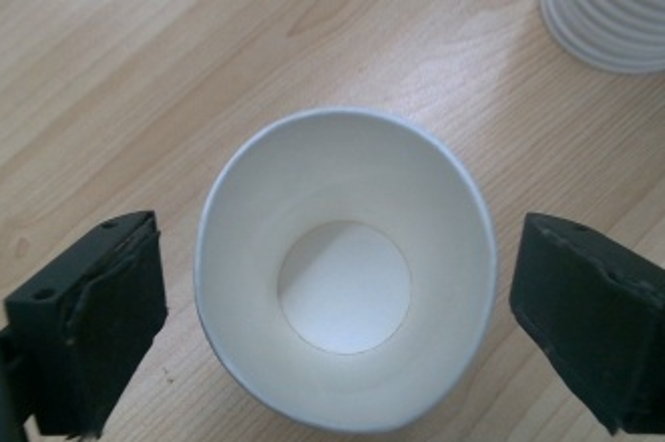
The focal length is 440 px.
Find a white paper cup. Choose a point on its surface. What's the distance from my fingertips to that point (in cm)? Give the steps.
Where the fingertips would meet: pixel (350, 249), depth ≈ 11.2 cm
White paper cup: pixel (344, 276), depth ≈ 17.8 cm
Ahead = object depth − fingertip depth = 17.8 − 11.2 = 6.6 cm
Right of the fingertips ≈ 0.4 cm
Down from the fingertips ≈ 1.2 cm
Straight-line distance = √(ahead² + right² + down²) = √(6.6² + 0.4² + 1.2²) = 6.7 cm
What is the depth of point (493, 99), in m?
0.187
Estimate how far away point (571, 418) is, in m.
0.161
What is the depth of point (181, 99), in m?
0.200
